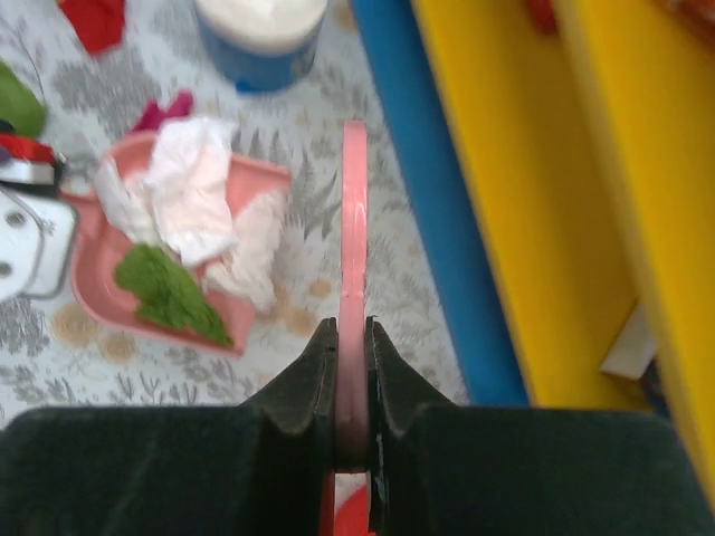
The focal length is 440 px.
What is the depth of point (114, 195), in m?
0.291
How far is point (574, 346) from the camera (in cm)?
34.3
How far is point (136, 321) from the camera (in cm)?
32.3
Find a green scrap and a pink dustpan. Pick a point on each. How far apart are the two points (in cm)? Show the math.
Green scrap: pixel (168, 290), depth ≈ 31.1 cm
Pink dustpan: pixel (103, 246), depth ≈ 32.1 cm
Offset in the image plane ≈ 6.2 cm
Depth offset = 32.1 − 31.1 = 1.0 cm
Straight-line distance = √(offset in the image plane² + depth offset²) = √(6.2² + 1.0²) = 6.3 cm
